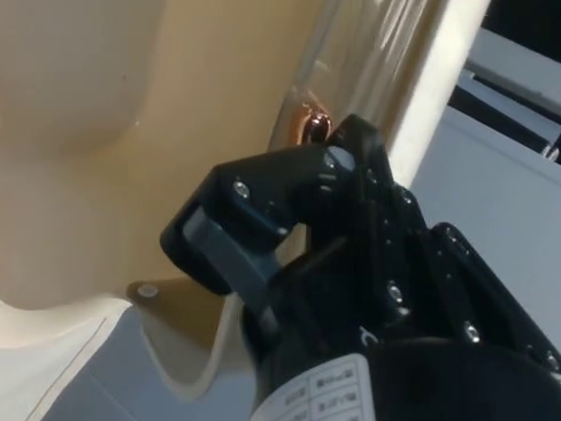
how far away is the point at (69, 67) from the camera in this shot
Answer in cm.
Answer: approximately 48.2 cm
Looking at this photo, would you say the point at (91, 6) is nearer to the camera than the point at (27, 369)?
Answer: yes
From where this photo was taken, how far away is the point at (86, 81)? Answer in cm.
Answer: approximately 50.0 cm
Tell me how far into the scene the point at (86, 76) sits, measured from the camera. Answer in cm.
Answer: approximately 49.8 cm
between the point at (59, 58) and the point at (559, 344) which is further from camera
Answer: the point at (559, 344)
